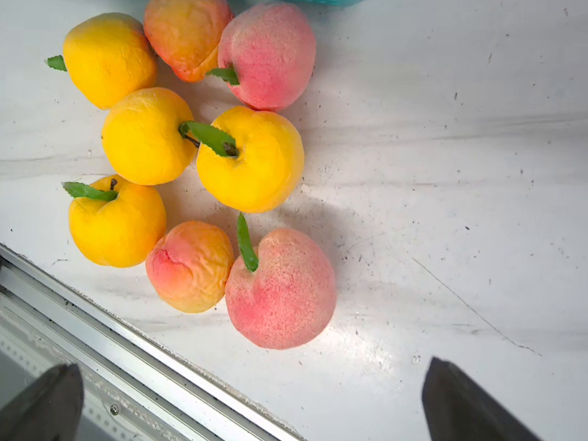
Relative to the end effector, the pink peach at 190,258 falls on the left.
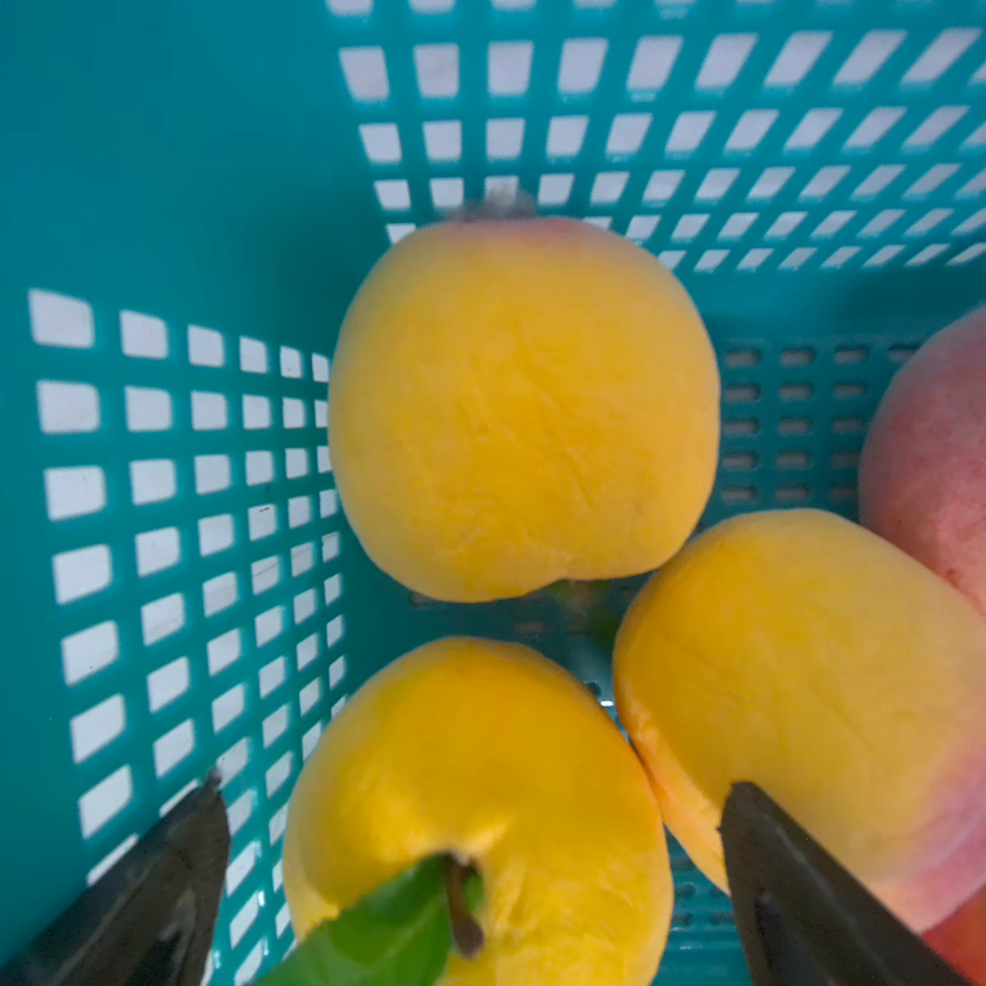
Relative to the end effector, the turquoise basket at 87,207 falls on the left.
